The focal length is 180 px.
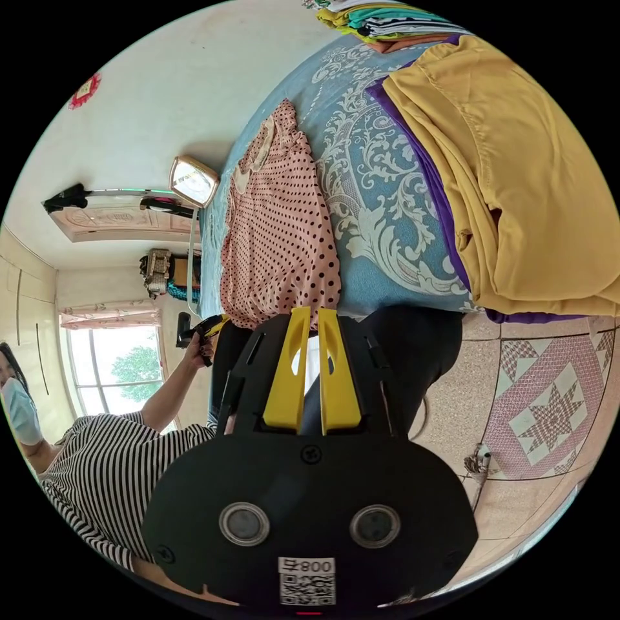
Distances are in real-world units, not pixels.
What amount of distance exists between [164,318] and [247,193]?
3.794 m

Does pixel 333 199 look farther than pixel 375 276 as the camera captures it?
Yes

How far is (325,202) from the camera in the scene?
0.999ft

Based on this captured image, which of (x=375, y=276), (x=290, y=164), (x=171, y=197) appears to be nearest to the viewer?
(x=375, y=276)

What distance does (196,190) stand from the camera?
1143mm

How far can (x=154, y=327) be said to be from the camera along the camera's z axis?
2.909 m

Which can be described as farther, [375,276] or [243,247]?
[243,247]

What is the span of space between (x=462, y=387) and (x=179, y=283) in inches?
145.76

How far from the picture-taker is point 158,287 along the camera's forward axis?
236.4cm

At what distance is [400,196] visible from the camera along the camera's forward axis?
0.642 feet

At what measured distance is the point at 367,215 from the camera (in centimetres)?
23.7

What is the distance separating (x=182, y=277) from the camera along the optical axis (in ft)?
8.738

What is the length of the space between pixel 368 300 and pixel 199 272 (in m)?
3.328

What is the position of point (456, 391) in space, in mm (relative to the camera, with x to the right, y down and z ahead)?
(648, 339, 616)

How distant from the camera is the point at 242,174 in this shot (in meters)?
0.630

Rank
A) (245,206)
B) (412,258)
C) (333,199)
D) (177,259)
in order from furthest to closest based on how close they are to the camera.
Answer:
(177,259)
(245,206)
(333,199)
(412,258)

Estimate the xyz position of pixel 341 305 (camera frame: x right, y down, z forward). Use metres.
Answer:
(0.051, -0.017, 0.313)

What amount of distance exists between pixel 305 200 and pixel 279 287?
0.184 meters

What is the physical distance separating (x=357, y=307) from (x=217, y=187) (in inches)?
58.52

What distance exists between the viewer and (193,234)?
135.2 cm

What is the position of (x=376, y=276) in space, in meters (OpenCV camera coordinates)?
(0.087, -0.053, 0.235)

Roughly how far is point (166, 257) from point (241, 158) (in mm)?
2596

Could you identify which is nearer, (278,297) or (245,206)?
(278,297)
